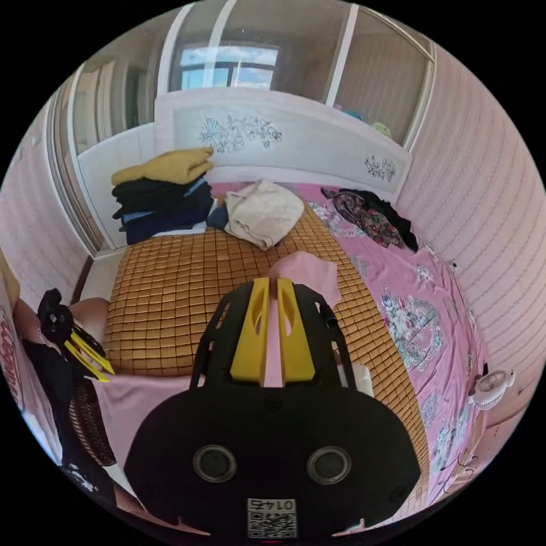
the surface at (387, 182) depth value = 1.032 metres
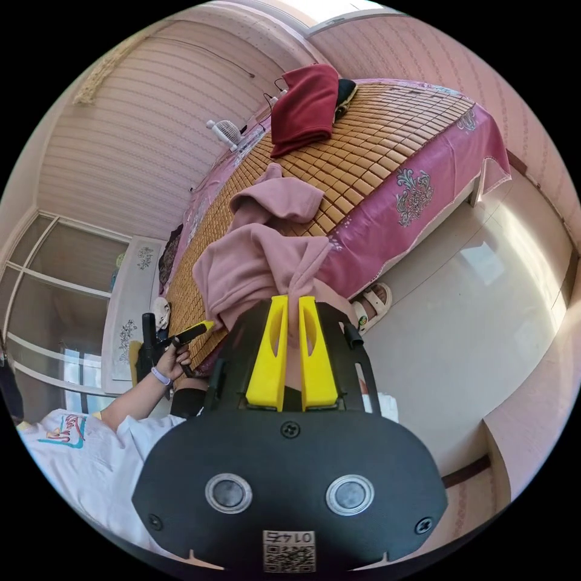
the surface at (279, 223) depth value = 0.319 metres
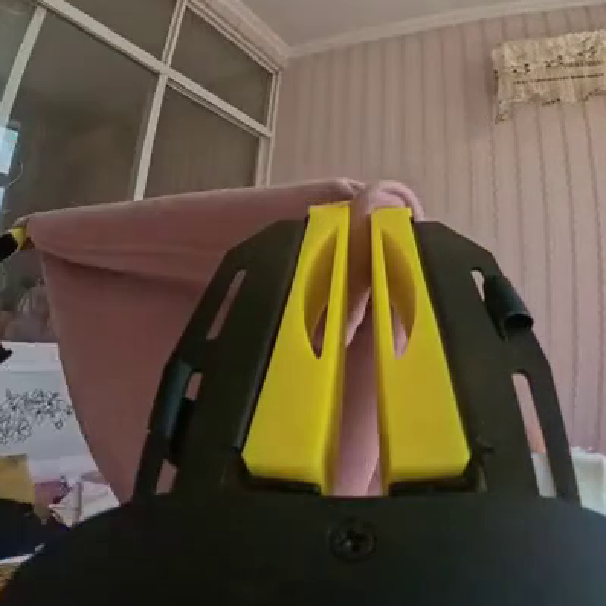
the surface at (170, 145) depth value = 2.006 metres
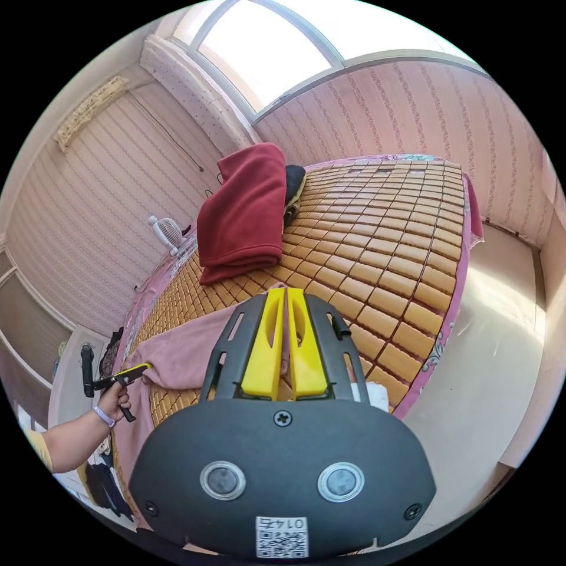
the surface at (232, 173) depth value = 0.319 metres
